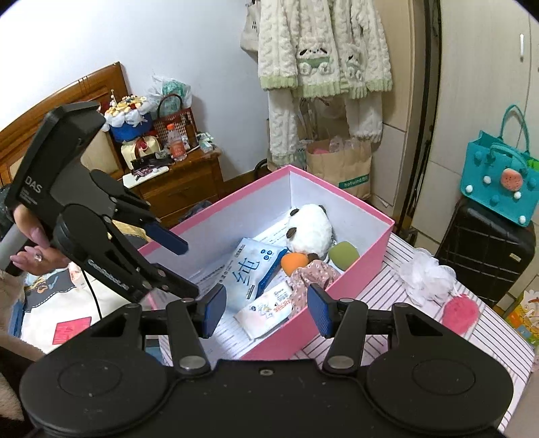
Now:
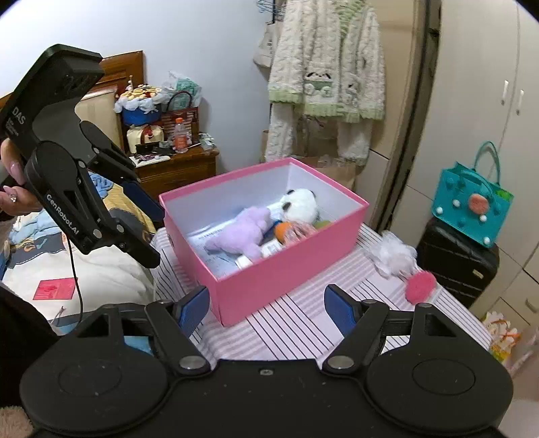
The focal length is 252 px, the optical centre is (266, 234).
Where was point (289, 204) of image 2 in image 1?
[294, 229]
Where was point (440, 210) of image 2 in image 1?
[469, 188]
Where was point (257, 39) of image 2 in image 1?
[241, 24]
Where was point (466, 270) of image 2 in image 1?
[502, 254]
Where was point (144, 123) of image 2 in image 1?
[135, 137]
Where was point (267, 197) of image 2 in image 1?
[270, 217]
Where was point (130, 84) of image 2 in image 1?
[113, 99]
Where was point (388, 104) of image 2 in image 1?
[396, 72]
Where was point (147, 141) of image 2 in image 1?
[142, 154]
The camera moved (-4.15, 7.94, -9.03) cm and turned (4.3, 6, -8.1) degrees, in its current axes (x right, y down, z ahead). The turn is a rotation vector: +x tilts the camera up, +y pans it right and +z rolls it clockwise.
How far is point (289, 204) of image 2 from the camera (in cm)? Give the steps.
Same point in image 1: (294, 229)
Lens distortion: small
With the camera's turn undone = (294, 229) rotated by (-4.3, -6, 8.1) degrees = (267, 250)
Disparity in y = 250 - 204 = 46 px
Pixels from centre = 250 - 234 = 16 px
Depth = (focal length · move down - pixels from centre · move ahead) / disparity = (252 · 7.94 - 16 · (-9.03)) / 46 = (2000.88 - (-144.48)) / 46 = 2145.36 / 46 = 46.6 cm
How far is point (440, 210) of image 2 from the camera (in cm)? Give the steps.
Same point in image 1: (469, 188)
Lens distortion: too large to triangulate
Estimated depth ≈ 78.1 cm
